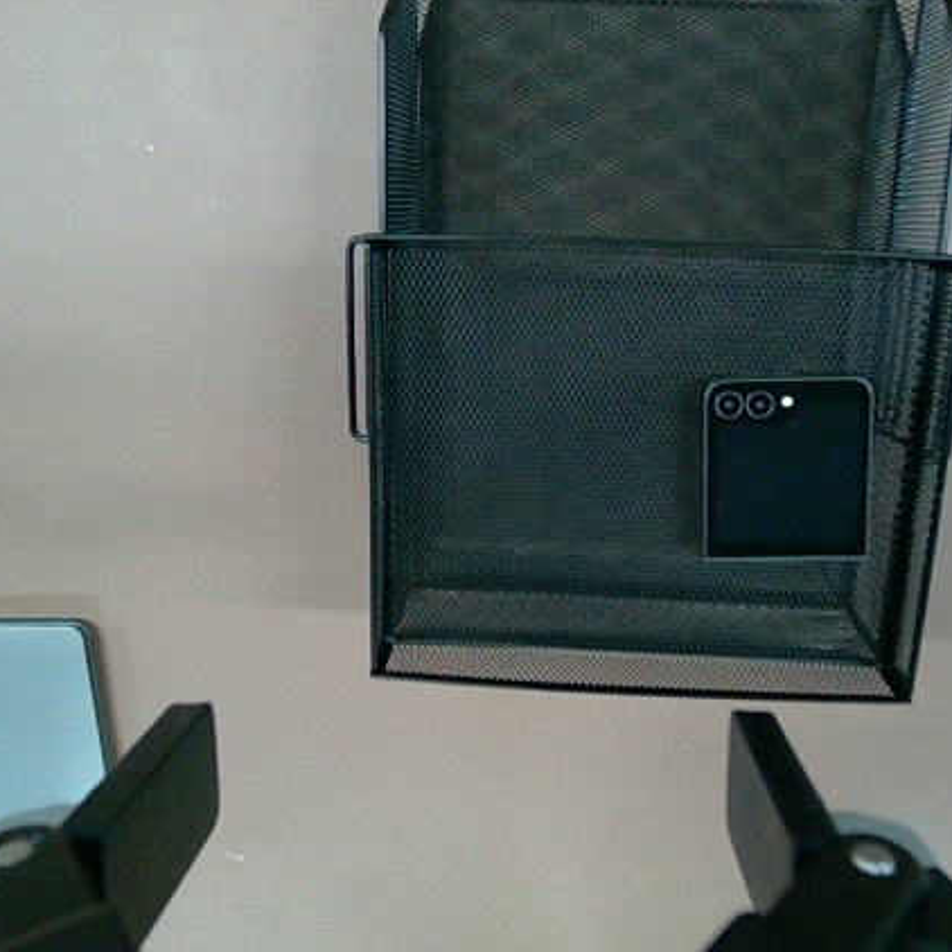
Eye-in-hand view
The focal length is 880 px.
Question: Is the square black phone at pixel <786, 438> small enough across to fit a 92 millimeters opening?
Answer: yes

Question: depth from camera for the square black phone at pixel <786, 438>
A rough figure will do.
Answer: Somewhere near 377 millimeters.

